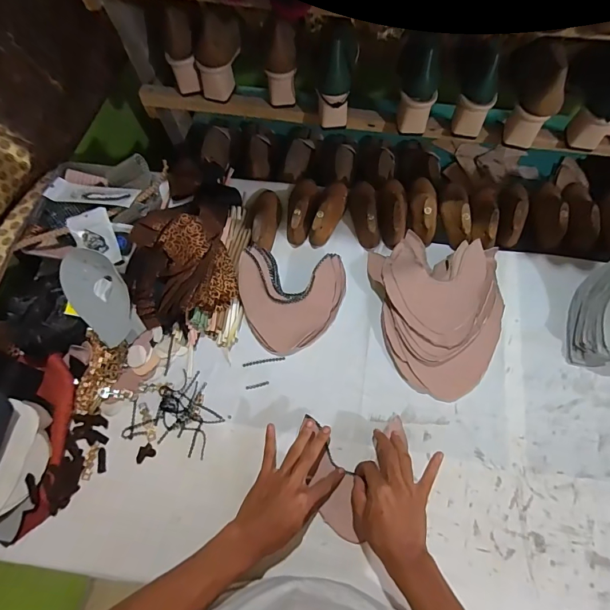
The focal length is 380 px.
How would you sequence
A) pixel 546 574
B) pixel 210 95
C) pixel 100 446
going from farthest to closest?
pixel 210 95 > pixel 100 446 > pixel 546 574

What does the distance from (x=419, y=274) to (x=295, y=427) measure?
0.31 m

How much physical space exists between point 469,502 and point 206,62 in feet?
2.60

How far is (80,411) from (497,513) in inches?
25.61

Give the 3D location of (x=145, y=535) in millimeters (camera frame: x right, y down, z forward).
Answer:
(-228, 329, 550)

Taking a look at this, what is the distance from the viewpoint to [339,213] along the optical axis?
71.4 cm

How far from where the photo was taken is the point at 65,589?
3.070 ft

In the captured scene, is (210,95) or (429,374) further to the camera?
(210,95)

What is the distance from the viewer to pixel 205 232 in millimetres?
654

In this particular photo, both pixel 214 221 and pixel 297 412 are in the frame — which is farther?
pixel 214 221

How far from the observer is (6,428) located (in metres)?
0.57

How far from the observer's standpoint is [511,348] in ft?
2.07

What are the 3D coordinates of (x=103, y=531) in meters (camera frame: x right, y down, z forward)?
(-0.290, 0.327, 0.554)

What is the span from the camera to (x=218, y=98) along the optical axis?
2.239 ft

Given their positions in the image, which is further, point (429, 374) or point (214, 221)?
point (214, 221)

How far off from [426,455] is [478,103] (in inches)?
21.29

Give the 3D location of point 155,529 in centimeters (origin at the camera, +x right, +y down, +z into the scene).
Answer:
(-21.4, 32.2, 55.3)

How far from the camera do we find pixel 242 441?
598 mm

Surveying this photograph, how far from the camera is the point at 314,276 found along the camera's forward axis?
64.6 centimetres

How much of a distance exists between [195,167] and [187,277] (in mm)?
304

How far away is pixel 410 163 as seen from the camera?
2.853 feet

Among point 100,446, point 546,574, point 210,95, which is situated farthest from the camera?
point 210,95

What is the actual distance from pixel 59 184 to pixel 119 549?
2.026ft
